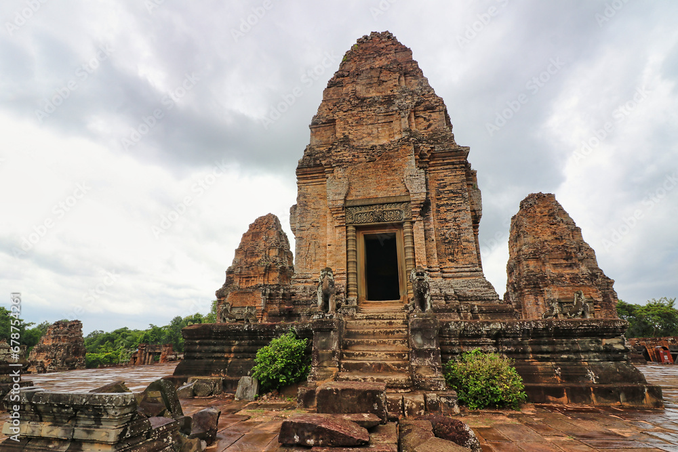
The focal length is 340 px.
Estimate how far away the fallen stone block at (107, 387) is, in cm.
315.2
